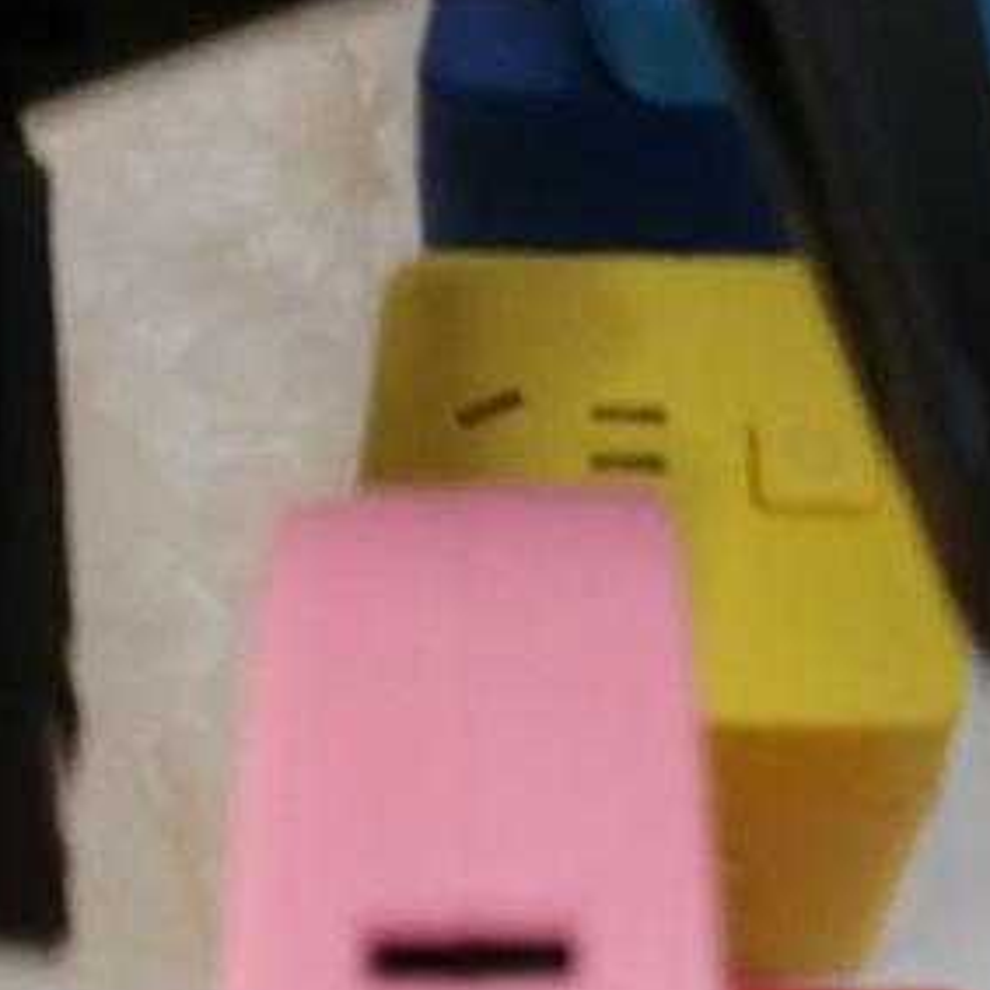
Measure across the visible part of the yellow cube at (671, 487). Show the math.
Real size ≈ 7.4 cm
Edge pixels: (497, 256), (921, 817)
Apparent size = √((921 - 497)² + (817 - 256)²) = 703 px
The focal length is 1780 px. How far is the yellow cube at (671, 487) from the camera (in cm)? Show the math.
Distance = focal length × real size / apparent size = 1780 × 7.4 / 703 = 18.7 cm
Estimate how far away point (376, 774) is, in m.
0.061
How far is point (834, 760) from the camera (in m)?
0.157
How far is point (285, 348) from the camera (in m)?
0.305
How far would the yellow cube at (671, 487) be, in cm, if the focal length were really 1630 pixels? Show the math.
Distance = focal length × real size / apparent size = 1630 × 7.4 / 703 = 17.2 cm
